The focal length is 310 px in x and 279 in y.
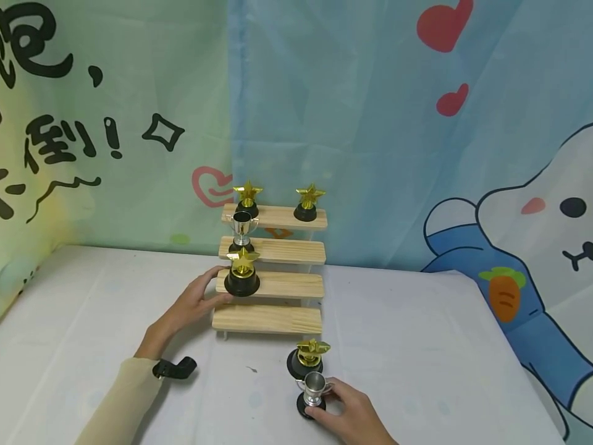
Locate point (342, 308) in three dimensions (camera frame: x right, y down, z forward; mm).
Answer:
(96, 204, 666)

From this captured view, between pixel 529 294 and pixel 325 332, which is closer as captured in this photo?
pixel 325 332

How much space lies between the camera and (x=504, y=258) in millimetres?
717

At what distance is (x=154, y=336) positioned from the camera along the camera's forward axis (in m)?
0.48

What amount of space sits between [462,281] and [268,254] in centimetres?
49.4

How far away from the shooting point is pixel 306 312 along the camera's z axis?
1.936ft

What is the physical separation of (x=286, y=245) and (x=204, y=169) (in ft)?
0.74

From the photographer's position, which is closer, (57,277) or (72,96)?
(72,96)

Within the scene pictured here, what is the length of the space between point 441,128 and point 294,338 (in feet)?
1.61

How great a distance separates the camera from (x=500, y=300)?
767mm

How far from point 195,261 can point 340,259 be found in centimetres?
34.4

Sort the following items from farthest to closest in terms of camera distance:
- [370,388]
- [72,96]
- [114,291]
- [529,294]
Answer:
[529,294] > [114,291] > [370,388] > [72,96]

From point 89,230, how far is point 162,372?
40.1 cm

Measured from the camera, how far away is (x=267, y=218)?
0.57 meters

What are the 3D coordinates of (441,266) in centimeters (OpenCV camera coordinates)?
(37.0, 12.6, 83.0)

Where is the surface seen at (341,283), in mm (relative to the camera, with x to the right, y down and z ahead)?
(103, 155, 719)

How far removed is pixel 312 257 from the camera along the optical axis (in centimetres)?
59.5

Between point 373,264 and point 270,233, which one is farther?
point 373,264

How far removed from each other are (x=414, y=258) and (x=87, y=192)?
29.87 inches

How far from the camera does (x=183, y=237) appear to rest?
69.6 centimetres

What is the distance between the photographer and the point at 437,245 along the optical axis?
76.2 centimetres

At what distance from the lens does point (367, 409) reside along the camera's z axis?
0.45m

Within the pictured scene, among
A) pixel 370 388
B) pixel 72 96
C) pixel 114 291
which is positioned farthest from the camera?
pixel 114 291
